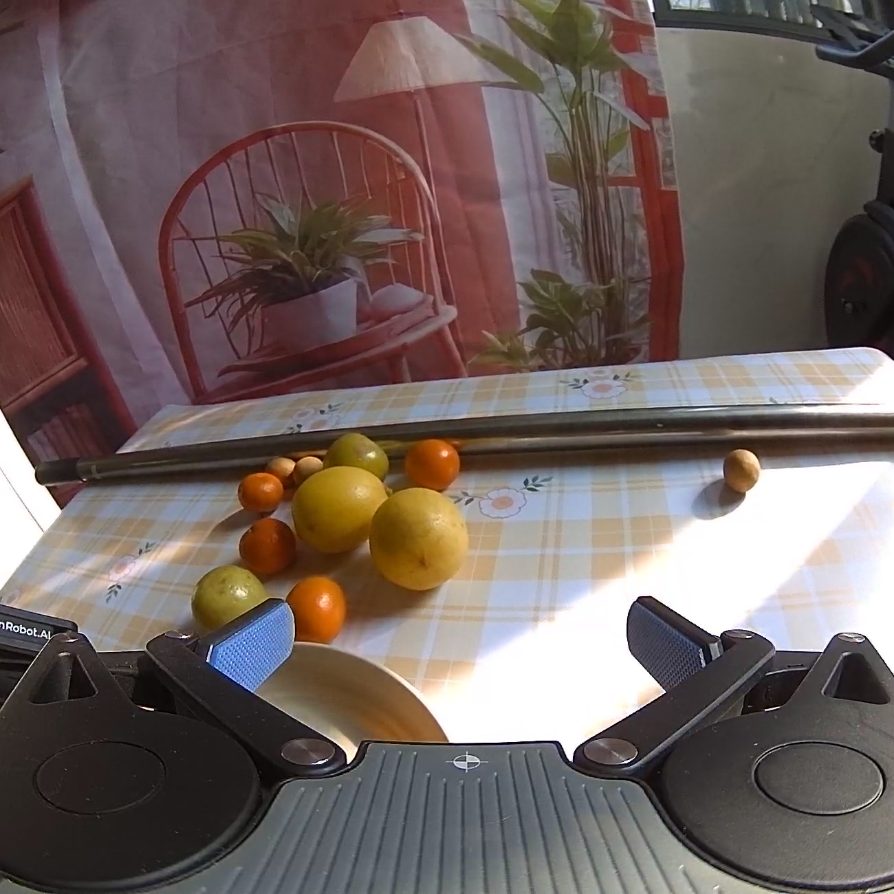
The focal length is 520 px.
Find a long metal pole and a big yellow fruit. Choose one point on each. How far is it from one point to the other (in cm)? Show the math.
Long metal pole: pixel (745, 423), depth ≈ 32.2 cm
Big yellow fruit: pixel (417, 532), depth ≈ 26.8 cm
Gap in the image plane ≈ 23.3 cm
Depth gap = 32.2 − 26.8 = 5.4 cm
Distance = √(gap in the image plane² + depth gap²) = √(23.3² + 5.4²) = 23.9 cm
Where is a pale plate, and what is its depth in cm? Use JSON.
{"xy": [352, 699], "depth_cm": 23.0}
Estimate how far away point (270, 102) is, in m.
0.509
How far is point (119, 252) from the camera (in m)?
0.533
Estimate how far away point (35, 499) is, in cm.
100.5
